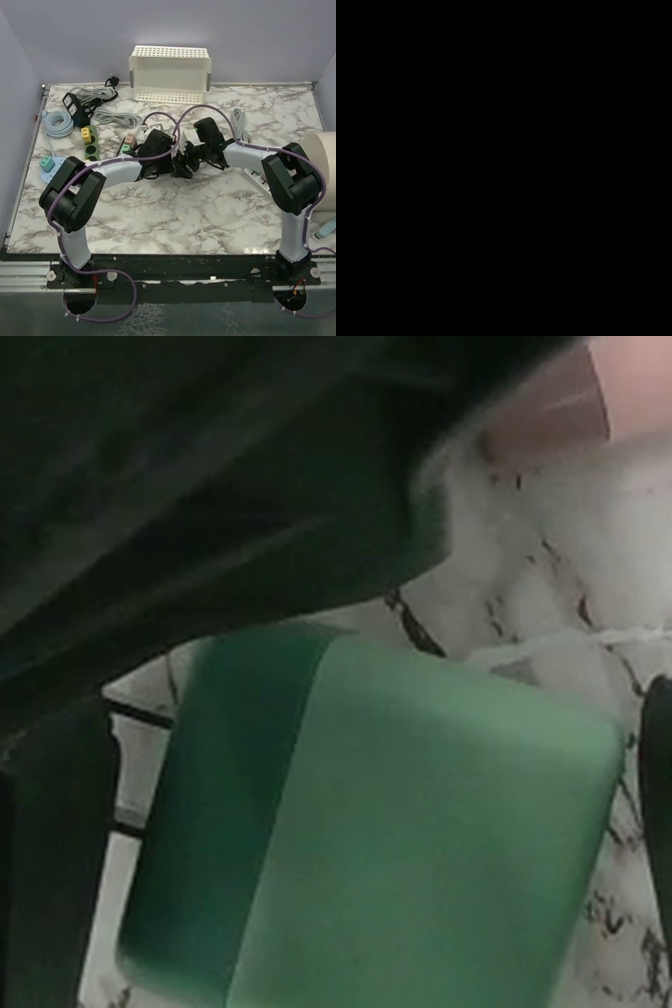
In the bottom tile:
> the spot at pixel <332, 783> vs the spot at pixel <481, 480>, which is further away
the spot at pixel <481, 480>
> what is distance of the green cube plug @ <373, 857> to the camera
0.13 metres
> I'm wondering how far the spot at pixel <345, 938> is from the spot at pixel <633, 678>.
0.05 metres
